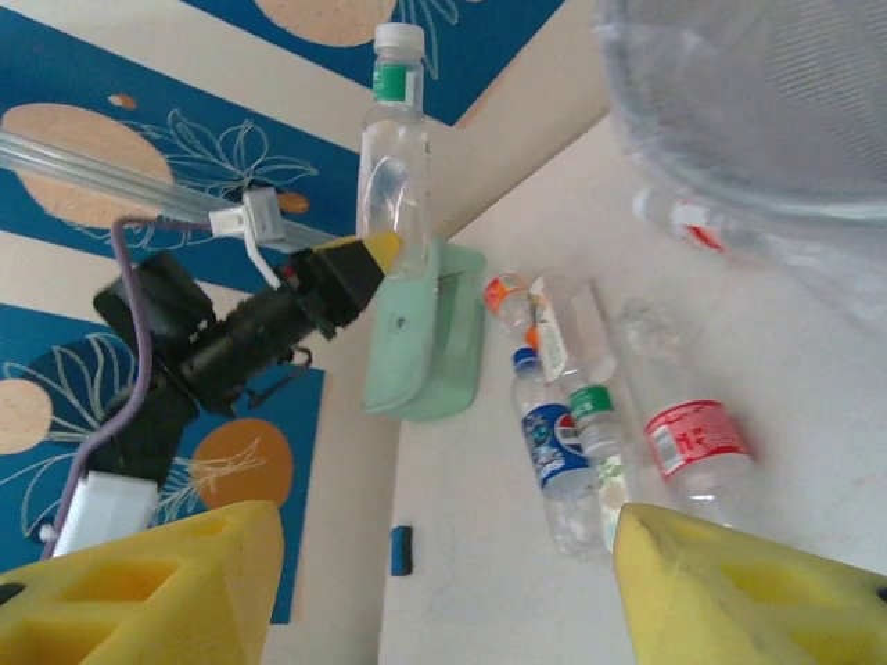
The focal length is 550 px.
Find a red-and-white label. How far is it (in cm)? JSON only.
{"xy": [697, 430], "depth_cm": 39.2}
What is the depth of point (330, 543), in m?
0.903
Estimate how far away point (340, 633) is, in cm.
87.2
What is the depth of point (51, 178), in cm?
83.3
